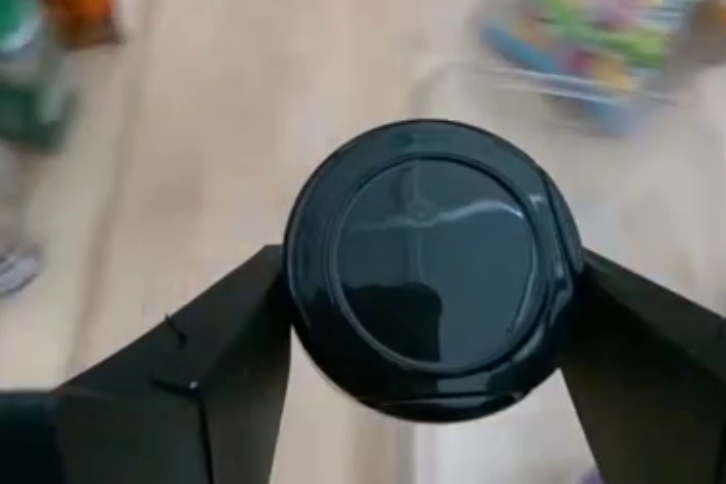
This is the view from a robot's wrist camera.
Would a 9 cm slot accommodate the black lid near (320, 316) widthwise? yes
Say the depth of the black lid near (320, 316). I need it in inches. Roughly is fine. about 3 in
